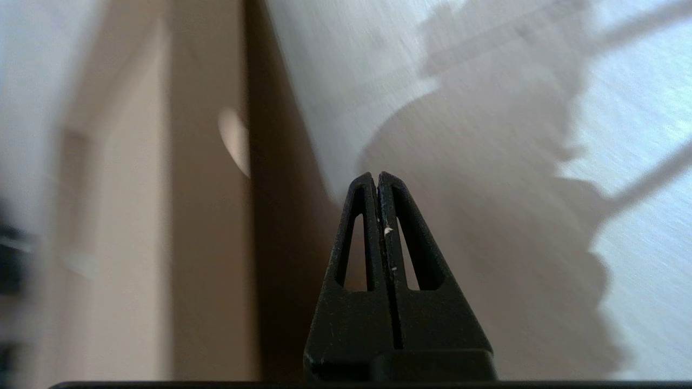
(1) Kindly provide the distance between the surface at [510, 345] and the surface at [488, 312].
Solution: approximately 18 millimetres
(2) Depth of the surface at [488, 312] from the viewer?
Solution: approximately 171 millimetres
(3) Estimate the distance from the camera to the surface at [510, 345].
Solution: approximately 167 millimetres
